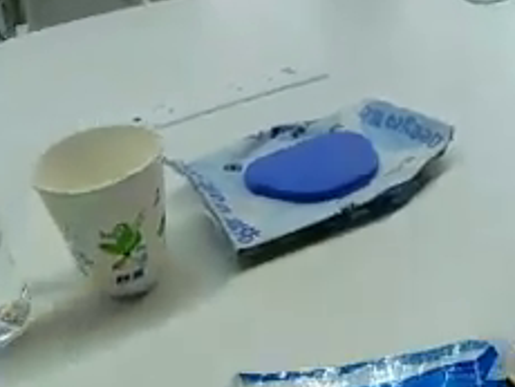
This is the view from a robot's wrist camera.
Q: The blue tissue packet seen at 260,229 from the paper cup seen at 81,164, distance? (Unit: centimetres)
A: ~11.5 centimetres
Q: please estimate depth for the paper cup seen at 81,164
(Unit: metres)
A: Somewhere near 0.263 metres.
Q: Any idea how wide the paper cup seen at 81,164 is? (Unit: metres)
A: 0.058 metres or so.
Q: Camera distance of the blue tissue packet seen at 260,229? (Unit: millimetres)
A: About 293 millimetres from the camera.
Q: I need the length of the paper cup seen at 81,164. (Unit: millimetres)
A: My estimate is 93 millimetres.
